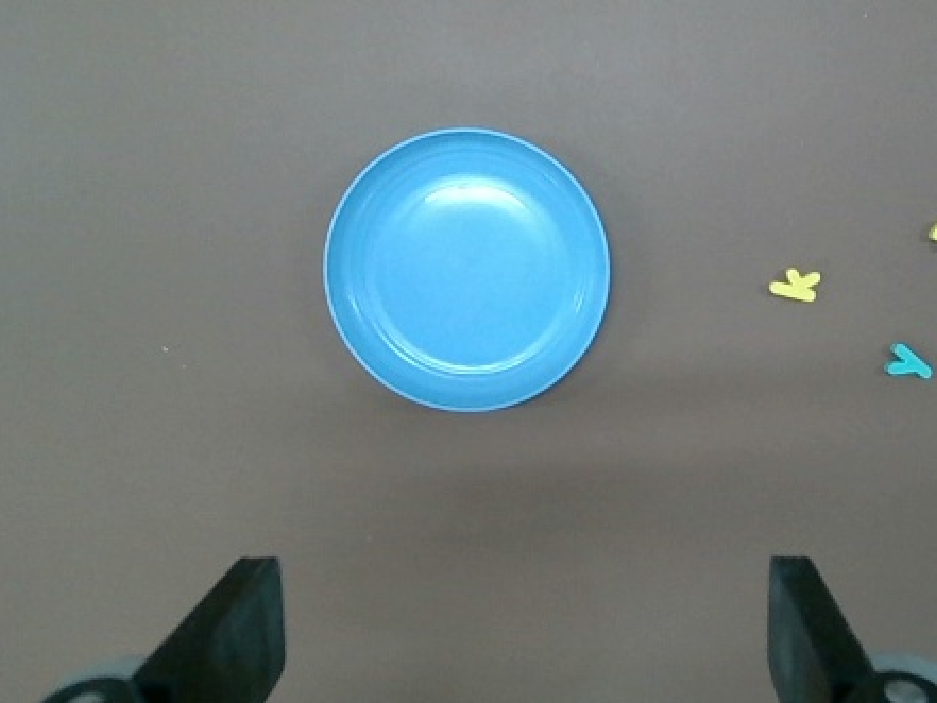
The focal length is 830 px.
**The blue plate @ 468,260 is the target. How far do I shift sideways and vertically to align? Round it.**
7 centimeters left; 3 centimeters up

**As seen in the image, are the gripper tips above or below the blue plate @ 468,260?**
Below

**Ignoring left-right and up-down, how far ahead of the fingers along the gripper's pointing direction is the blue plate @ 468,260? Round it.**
About 43 centimeters

